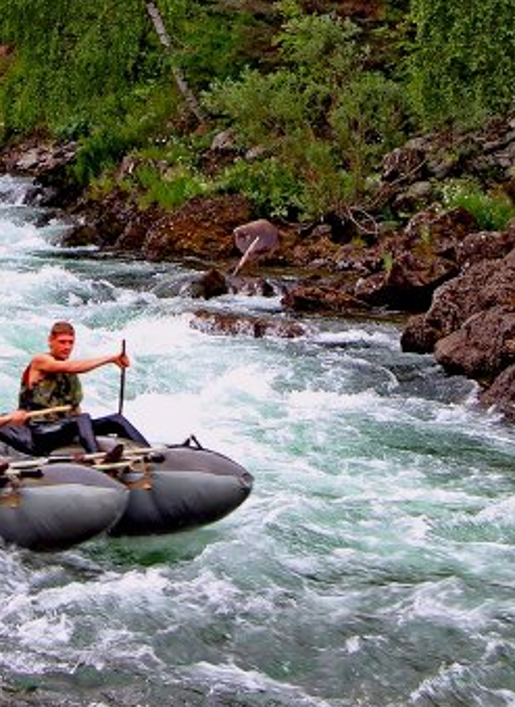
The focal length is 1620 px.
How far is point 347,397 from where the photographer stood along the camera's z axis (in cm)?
1471

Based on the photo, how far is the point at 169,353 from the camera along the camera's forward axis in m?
16.3

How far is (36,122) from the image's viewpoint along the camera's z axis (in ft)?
91.0

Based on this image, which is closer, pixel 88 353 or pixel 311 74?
pixel 88 353

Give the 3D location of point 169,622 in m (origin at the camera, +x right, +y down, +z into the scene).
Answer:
(-0.53, 1.60, 9.96)

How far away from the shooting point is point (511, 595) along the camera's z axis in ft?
34.0

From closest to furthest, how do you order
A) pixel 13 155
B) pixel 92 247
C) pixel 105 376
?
pixel 105 376 < pixel 92 247 < pixel 13 155

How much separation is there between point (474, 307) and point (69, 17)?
1103 centimetres

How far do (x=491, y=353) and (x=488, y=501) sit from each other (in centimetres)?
349

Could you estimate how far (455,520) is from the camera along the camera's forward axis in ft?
38.2

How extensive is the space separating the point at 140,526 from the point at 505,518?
2558 mm

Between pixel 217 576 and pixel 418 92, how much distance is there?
792 cm

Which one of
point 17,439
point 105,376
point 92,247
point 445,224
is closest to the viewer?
point 17,439

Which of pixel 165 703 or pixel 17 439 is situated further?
pixel 17 439

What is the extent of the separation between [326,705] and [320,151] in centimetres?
1336

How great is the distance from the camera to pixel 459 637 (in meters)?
9.70

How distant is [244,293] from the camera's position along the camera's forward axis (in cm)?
1904

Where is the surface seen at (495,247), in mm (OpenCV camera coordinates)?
(2538, -1146, 17518)

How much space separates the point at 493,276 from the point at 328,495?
4.88 metres

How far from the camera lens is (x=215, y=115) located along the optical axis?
79.5 ft

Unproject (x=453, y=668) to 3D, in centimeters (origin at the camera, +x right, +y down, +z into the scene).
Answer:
(107, 172, 929)

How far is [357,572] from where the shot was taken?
423 inches
